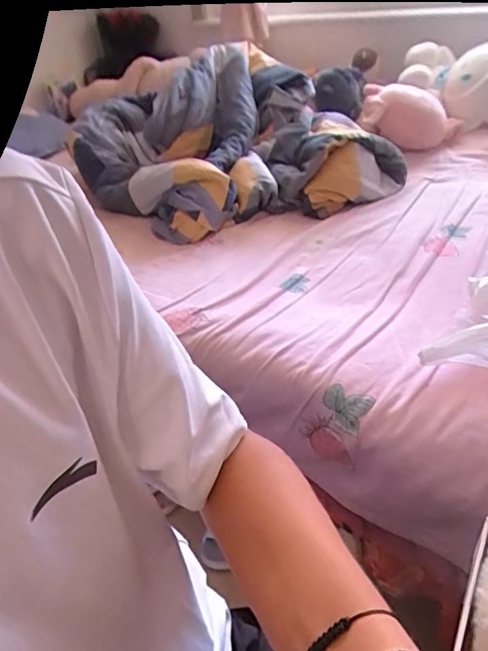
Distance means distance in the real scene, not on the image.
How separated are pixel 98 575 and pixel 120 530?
0.094ft

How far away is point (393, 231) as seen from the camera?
109.3 cm

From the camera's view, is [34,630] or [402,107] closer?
[34,630]

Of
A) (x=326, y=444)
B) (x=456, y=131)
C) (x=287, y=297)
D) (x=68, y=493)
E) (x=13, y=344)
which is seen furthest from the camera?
(x=456, y=131)

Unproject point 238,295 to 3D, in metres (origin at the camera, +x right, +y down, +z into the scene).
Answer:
(-0.010, -0.058, 0.952)

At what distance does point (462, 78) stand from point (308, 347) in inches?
51.72

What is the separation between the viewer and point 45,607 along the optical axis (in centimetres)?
23.5

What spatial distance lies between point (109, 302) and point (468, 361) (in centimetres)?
55.5

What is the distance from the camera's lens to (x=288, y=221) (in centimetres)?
118.0

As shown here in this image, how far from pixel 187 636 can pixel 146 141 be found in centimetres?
131.4

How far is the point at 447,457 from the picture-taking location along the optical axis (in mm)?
634

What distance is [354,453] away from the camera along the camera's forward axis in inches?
27.69

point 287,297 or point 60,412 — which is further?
point 287,297

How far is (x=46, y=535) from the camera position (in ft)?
0.760

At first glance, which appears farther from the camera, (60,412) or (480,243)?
(480,243)

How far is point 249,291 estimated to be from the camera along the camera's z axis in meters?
0.961

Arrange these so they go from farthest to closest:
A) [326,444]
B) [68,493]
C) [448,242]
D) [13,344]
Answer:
[448,242], [326,444], [68,493], [13,344]

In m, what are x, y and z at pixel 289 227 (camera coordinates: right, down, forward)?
(0.108, -0.232, 1.147)

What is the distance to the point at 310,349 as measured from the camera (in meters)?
0.782

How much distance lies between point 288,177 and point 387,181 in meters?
0.268

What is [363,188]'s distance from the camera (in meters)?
1.191

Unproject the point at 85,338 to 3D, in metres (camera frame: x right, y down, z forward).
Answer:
(-0.082, 0.007, 0.250)

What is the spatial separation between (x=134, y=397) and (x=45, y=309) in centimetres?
7.6
